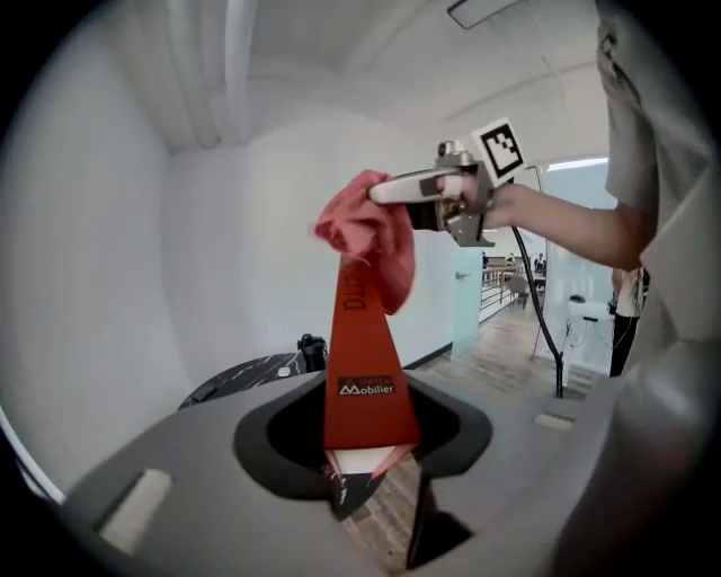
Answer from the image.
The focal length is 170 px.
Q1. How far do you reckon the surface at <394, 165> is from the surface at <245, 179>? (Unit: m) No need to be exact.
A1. ~1.20 metres

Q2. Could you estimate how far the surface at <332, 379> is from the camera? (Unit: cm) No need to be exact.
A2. ~9 centimetres

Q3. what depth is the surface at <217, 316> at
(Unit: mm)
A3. ~854 millimetres

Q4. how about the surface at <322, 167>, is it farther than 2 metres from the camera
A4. No

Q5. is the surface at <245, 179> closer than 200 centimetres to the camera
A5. Yes

